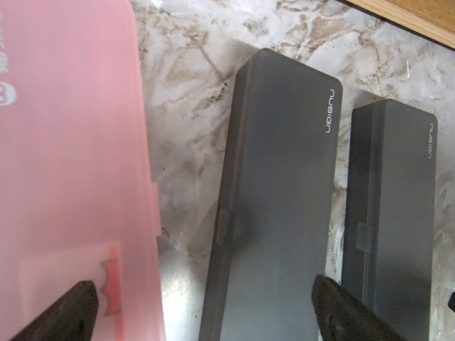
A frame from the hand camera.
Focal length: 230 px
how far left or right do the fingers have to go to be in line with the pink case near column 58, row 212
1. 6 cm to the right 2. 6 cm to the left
2.

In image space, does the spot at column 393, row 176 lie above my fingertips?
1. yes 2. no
1.

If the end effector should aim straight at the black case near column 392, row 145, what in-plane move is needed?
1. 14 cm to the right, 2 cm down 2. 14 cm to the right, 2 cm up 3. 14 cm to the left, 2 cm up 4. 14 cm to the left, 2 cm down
2.

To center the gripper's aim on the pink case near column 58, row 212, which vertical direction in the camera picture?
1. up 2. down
1.

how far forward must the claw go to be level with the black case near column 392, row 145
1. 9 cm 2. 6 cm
1.

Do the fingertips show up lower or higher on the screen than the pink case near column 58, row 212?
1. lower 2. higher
1.

